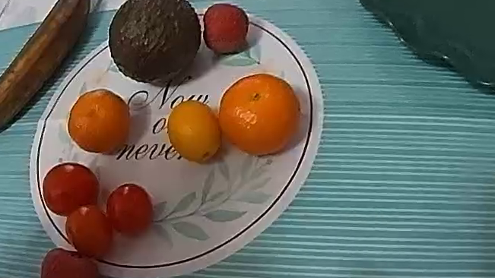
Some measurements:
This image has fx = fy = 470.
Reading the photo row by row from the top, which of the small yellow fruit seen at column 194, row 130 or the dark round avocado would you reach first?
the dark round avocado
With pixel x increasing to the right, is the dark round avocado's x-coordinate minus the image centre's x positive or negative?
negative
